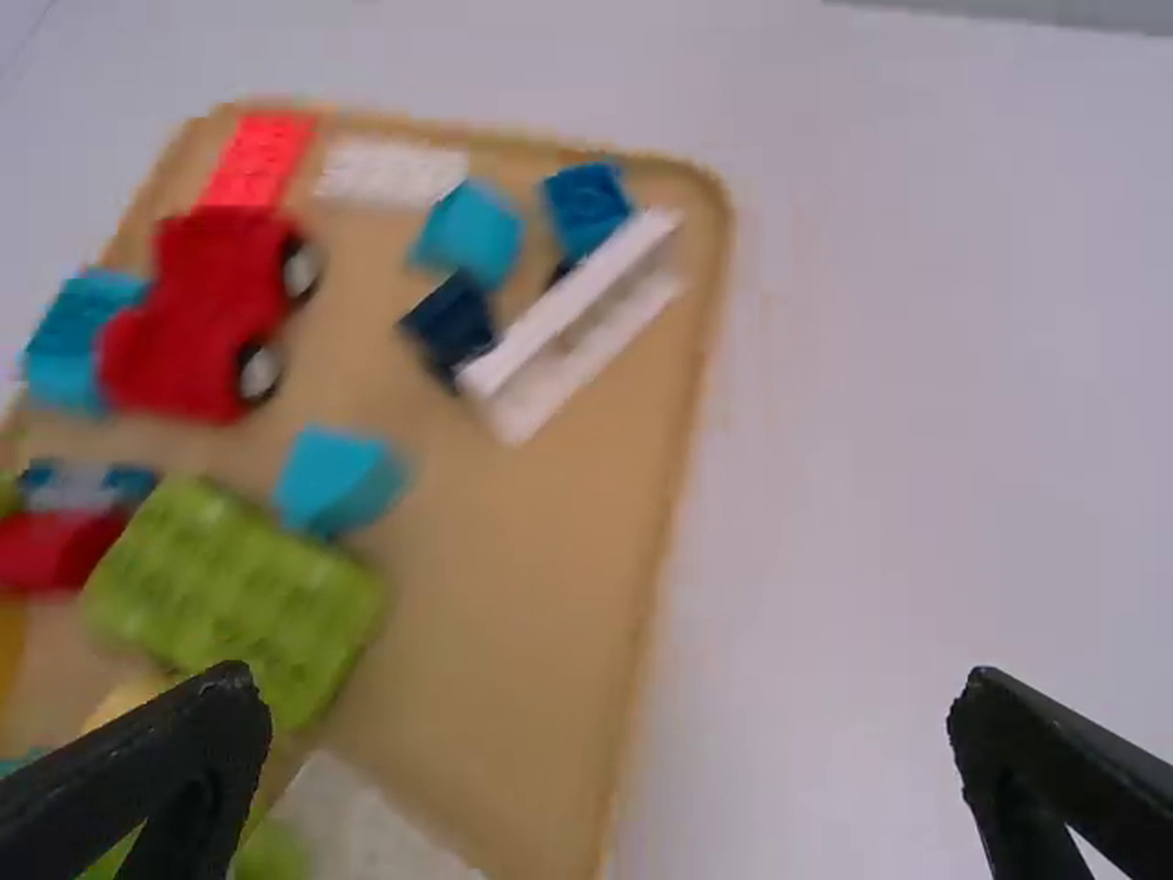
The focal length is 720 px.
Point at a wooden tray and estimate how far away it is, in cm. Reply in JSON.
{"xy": [552, 605], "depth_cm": 25.3}
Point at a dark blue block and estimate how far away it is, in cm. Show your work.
Position in the image: (448, 329)
Edge pixels: (423, 360), (490, 300)
Span in pixels = √((490 - 423)² + (360 - 300)²) = 90 px
Actual span ≈ 3.3 cm
Distance = focal length × actual span / span in pixels = 720 × 3.3 / 90 = 26.4 cm
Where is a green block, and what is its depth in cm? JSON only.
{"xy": [228, 585], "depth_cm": 23.7}
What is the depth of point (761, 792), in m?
0.229
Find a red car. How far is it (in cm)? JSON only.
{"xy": [206, 312], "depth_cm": 27.9}
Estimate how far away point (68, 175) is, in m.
0.341
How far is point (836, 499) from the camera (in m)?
0.264
